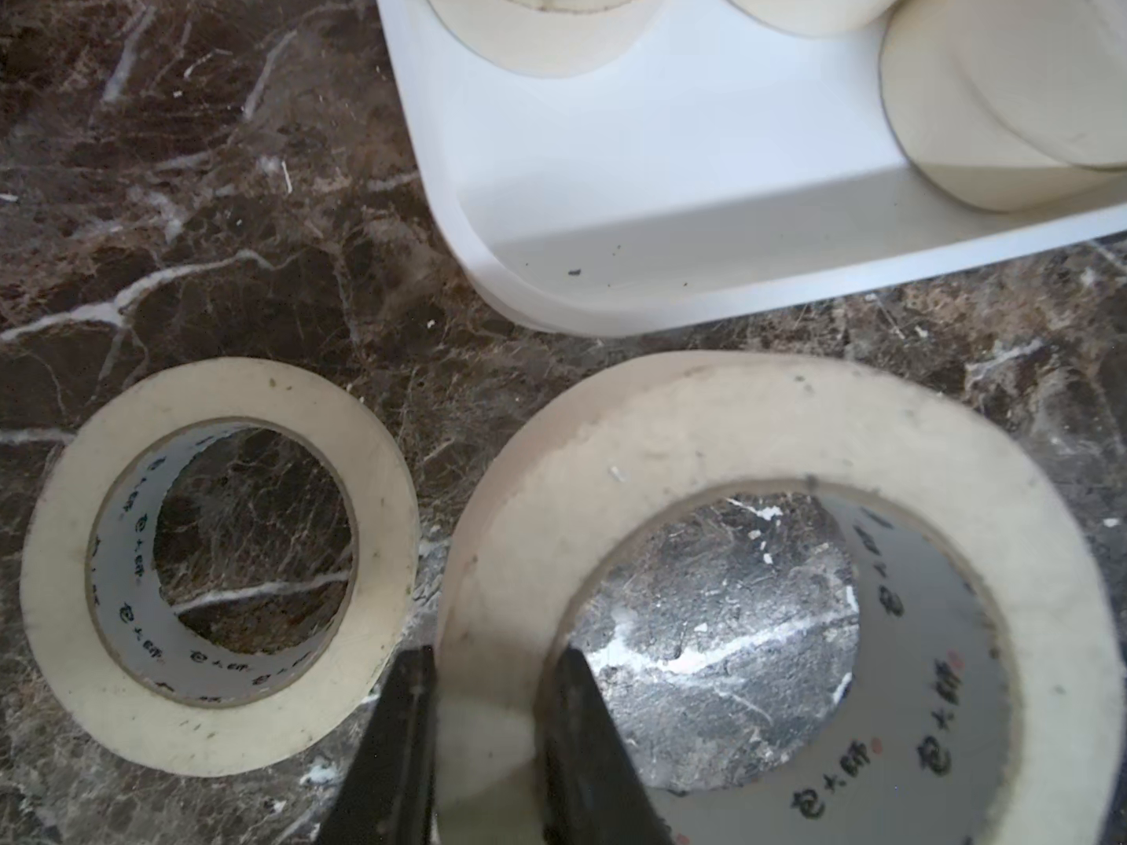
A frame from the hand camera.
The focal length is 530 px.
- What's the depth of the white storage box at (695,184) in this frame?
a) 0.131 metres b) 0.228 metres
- b) 0.228 metres
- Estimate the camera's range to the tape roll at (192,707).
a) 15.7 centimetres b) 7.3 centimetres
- a) 15.7 centimetres
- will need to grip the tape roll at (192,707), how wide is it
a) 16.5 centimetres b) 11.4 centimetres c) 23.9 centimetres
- b) 11.4 centimetres
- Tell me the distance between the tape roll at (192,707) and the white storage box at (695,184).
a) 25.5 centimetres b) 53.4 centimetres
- a) 25.5 centimetres
